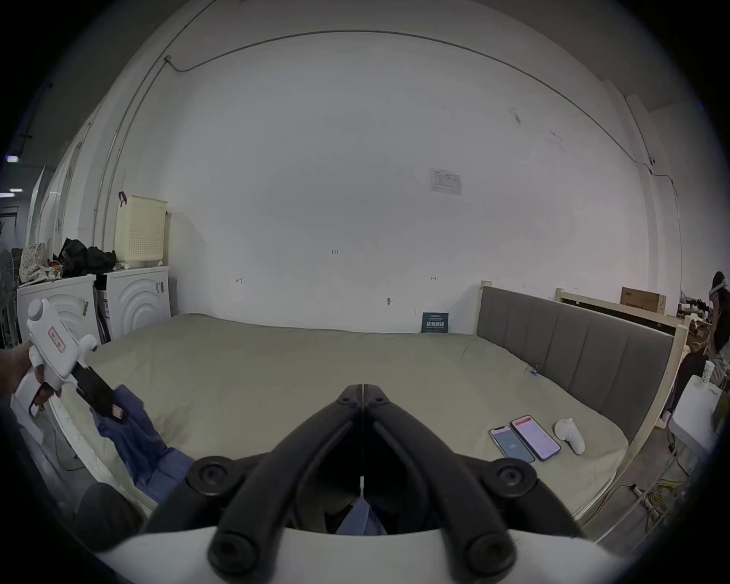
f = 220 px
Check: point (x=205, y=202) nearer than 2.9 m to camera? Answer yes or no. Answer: Yes.
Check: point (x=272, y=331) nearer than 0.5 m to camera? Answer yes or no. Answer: No.
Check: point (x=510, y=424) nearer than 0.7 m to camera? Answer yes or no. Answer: Yes.
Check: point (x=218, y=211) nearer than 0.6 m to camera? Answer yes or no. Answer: No.
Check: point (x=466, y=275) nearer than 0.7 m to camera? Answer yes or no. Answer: No.
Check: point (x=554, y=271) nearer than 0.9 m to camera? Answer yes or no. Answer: No.
